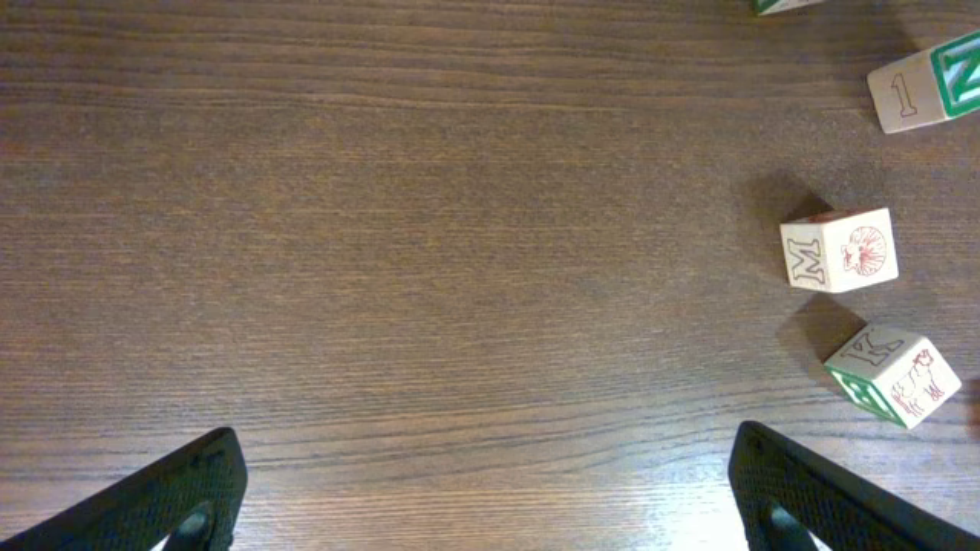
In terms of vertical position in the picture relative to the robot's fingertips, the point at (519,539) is further down.
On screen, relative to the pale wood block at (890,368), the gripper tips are lower.
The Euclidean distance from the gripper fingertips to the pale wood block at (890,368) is 207 mm.
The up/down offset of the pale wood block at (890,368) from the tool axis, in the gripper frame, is 56 mm down.
